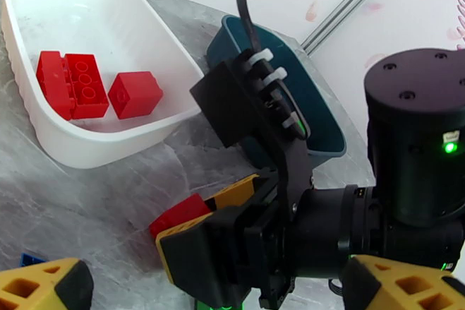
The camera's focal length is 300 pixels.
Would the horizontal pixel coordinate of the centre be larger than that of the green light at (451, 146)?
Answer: no
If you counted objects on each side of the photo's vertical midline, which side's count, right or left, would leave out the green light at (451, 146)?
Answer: left
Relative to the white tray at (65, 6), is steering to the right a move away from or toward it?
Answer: away from
